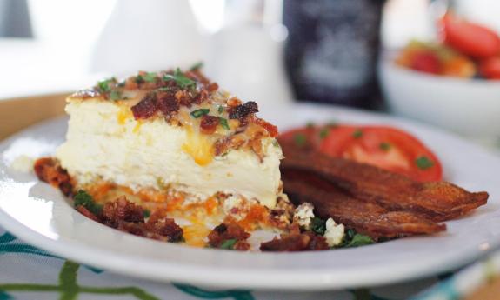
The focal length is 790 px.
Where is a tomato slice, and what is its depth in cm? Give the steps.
Location: (371, 148)
Endpoints: (284, 132), (439, 163)
Size in the image = sqrt((439 - 284)^2 + (163 - 132)^2) = 158 px
Actual size ≈ 8.2 cm
Distance = focal length * actual size / size in the image = 790 * 8.2 / 158 = 41.0 cm
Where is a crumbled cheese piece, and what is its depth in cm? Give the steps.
Location: (334, 232)
Endpoints: (330, 217), (335, 245)
Size in the image = sqrt((335 - 330)^2 + (245 - 217)^2) = 28 px
Actual size ≈ 1.1 cm
Distance = focal length * actual size / size in the image = 790 * 1.1 / 28 = 31.0 cm
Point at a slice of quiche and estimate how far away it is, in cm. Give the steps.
Location: (170, 138)
Endpoints: (70, 123), (282, 157)
Size in the image = sqrt((282 - 70)^2 + (157 - 123)^2) = 215 px
Actual size ≈ 9.2 cm
Distance = focal length * actual size / size in the image = 790 * 9.2 / 215 = 33.8 cm
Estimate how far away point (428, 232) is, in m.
0.284
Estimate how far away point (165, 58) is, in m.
0.507
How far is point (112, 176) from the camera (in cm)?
35.1
